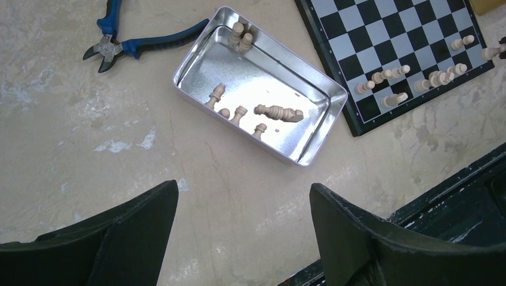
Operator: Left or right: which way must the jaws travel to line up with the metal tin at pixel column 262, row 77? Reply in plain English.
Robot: Aligning the TCP with the metal tin at pixel column 262, row 77 requires a shift to the right.
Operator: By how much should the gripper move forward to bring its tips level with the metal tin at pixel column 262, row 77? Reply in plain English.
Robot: The forward distance from the fingertips along the gripper's pointing direction to the metal tin at pixel column 262, row 77 is 8.7 inches.
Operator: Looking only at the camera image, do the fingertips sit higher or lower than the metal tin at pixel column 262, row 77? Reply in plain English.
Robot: The fingertips are lower in the camera image.
